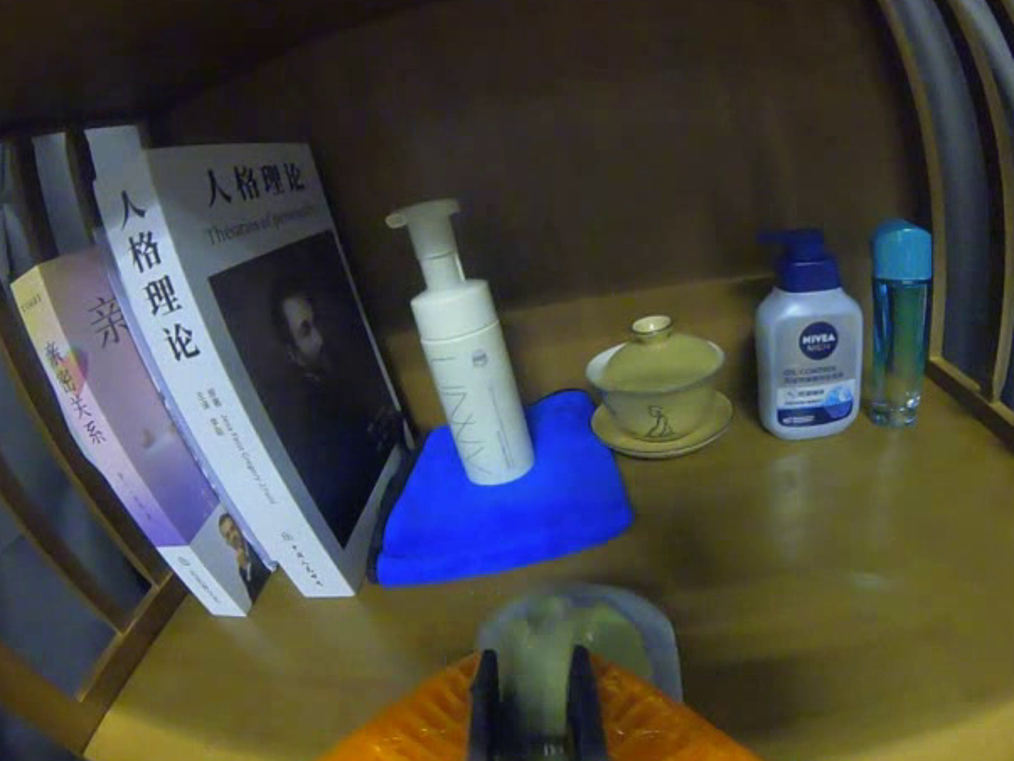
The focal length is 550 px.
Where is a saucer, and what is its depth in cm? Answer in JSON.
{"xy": [605, 425], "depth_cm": 33.9}
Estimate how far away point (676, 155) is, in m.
0.297
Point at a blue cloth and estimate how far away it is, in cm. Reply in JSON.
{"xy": [464, 531], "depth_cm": 26.8}
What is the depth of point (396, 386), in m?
0.395
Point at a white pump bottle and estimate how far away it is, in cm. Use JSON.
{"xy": [455, 315], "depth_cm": 26.5}
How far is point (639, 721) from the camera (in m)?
0.105
